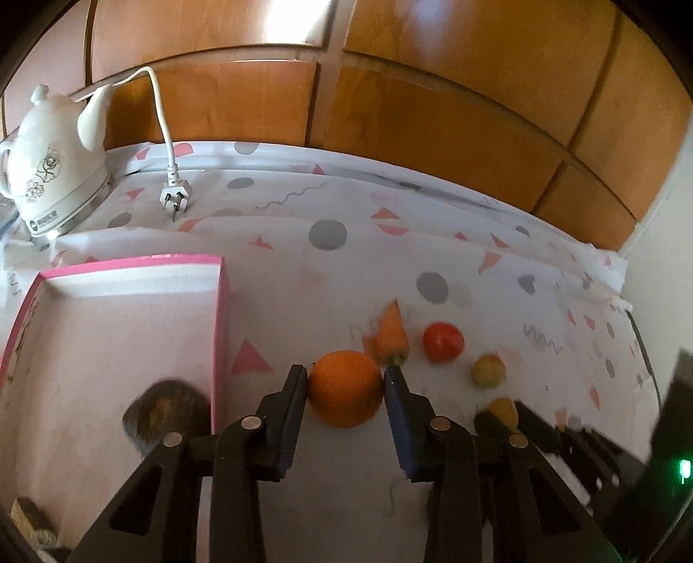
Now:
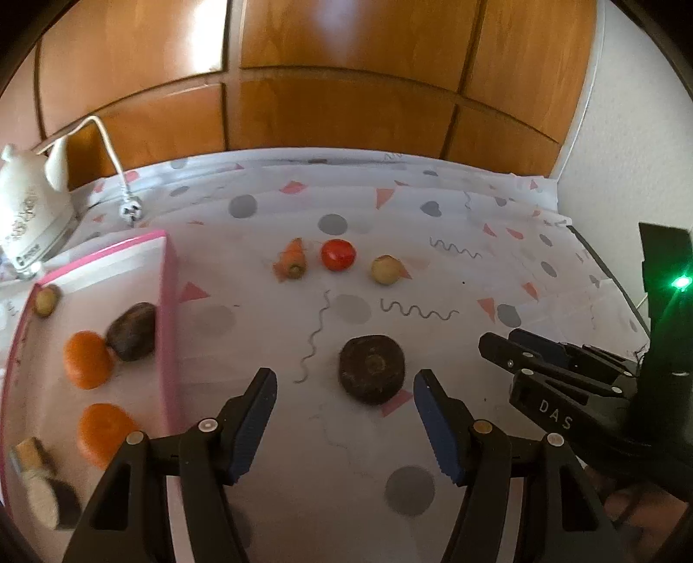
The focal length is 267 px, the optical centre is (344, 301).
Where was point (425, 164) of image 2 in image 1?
[518, 218]
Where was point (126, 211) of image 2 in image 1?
[168, 197]
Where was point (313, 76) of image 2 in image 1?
[428, 85]
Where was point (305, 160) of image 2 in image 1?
[397, 181]
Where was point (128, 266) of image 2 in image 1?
[162, 287]
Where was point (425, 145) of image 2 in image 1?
[523, 196]
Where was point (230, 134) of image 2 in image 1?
[314, 126]
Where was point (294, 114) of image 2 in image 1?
[396, 124]
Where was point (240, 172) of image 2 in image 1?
[320, 179]
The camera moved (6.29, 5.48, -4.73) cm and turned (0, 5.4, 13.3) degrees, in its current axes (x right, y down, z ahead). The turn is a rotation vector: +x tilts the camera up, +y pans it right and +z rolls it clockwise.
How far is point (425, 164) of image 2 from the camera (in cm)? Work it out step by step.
In image 1: (518, 218)
Lens distortion: too large to triangulate
Depth by eye ≈ 41.7 cm
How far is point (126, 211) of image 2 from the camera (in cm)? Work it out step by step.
In image 1: (168, 197)
Lens distortion: too large to triangulate
Depth by eye ≈ 23.4 cm
